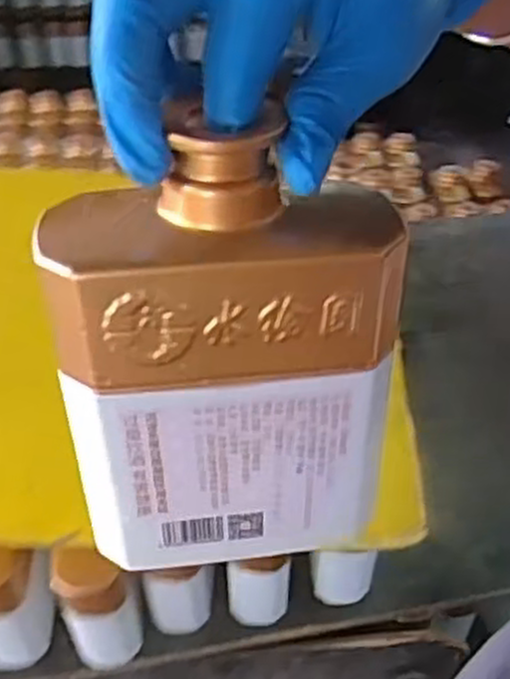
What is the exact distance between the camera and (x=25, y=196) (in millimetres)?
903

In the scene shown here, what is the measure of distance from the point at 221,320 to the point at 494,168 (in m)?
1.609

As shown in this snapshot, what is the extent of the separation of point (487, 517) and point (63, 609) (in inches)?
17.19

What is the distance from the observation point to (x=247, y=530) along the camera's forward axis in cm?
29.8

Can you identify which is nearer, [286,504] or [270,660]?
[286,504]

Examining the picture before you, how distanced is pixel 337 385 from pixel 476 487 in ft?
2.044

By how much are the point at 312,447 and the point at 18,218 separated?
0.667m

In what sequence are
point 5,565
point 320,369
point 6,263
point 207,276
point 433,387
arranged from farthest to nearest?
point 433,387 > point 6,263 > point 5,565 > point 320,369 > point 207,276

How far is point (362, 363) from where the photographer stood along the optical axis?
25.9cm

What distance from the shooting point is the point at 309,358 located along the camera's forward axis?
25.4 centimetres

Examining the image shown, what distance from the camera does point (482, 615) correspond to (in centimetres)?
83.5

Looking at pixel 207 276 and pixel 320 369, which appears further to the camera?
pixel 320 369

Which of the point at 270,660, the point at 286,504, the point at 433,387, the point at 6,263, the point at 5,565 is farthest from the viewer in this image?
the point at 433,387

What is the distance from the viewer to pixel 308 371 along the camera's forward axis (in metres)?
0.257

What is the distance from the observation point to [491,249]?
3.872ft

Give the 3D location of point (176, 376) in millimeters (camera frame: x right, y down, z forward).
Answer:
(-24, 12, 252)

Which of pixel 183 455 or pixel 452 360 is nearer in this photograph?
pixel 183 455

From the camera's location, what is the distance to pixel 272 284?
237mm

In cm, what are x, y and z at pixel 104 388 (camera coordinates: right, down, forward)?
(-4.7, 1.6, 25.1)

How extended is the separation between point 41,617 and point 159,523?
470 mm

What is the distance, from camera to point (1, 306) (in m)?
0.797

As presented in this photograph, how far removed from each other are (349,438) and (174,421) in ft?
0.203

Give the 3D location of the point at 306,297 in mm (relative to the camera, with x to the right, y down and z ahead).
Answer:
(16, -13, 241)
